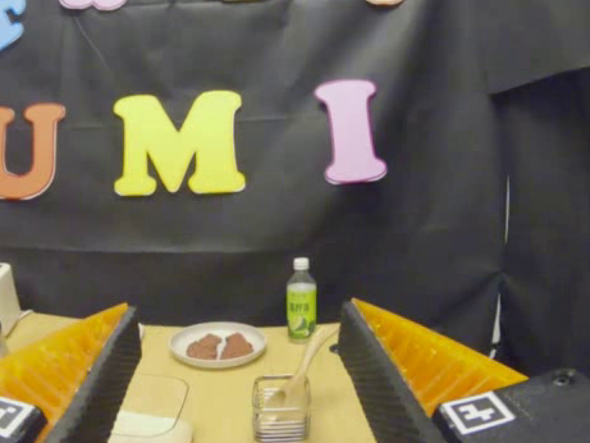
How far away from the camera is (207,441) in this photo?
0.495 m

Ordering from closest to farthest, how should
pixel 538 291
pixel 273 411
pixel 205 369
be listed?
pixel 273 411 < pixel 205 369 < pixel 538 291

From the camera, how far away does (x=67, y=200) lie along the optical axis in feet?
3.162

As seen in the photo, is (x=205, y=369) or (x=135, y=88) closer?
(x=205, y=369)

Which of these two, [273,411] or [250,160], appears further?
[250,160]

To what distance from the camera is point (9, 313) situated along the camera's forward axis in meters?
0.777

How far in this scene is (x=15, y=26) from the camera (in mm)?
860

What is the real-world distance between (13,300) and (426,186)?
1114 millimetres

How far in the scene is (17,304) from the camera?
2.775ft

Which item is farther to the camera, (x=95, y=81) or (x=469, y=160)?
(x=469, y=160)

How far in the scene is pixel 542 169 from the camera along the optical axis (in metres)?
0.906

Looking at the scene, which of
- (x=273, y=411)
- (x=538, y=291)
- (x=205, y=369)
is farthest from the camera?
(x=538, y=291)

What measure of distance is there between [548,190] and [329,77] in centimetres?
67.3

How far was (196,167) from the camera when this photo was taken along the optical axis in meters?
1.020

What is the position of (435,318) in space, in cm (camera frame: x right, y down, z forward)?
(41.4, 33.0, 111.8)

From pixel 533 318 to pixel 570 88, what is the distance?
657 millimetres

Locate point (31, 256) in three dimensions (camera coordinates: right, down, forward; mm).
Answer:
(-702, 141, 948)

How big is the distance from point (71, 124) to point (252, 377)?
0.844m

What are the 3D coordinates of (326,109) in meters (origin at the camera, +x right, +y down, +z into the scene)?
(0.088, -0.321, 1.017)

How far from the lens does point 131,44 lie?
3.115 feet

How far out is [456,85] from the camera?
3.338ft

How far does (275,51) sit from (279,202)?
45.7cm

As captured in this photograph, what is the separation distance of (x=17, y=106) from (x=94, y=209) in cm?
41.0
